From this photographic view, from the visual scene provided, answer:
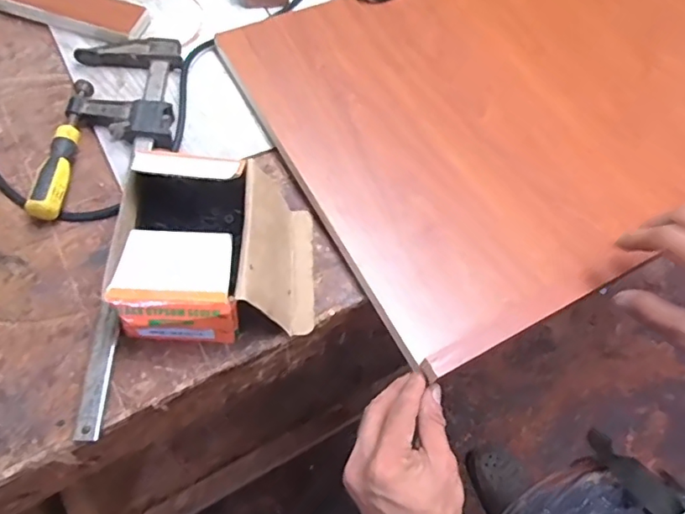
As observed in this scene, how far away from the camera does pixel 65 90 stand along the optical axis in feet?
1.85

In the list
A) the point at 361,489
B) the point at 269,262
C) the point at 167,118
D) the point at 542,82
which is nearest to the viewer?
the point at 361,489

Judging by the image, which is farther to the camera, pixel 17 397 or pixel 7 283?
pixel 7 283

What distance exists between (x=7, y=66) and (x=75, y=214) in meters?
0.20

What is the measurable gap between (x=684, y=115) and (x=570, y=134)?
14.9cm

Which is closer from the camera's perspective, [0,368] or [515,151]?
[0,368]

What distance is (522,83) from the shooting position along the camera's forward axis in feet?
1.96

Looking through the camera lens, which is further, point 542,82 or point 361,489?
point 542,82

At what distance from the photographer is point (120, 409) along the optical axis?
16.47 inches

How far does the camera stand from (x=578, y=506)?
0.46 metres

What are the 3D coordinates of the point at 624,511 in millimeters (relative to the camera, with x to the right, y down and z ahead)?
(222, 199, 436)

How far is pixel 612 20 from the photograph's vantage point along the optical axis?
65.7cm

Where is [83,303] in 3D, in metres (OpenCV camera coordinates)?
(-0.214, 0.039, 0.460)

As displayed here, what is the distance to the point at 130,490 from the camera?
43.68 inches

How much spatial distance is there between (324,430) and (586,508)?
0.68 metres

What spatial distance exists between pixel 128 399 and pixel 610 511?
15.22 inches

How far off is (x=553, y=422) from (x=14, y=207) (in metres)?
1.17

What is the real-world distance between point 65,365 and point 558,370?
1143 millimetres

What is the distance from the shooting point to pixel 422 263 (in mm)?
484

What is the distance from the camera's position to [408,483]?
38.1cm

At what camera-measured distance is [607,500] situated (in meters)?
0.46

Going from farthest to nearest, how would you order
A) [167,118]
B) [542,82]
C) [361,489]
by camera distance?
[542,82] → [167,118] → [361,489]

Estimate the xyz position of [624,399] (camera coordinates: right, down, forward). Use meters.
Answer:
(0.670, 0.338, 1.321)
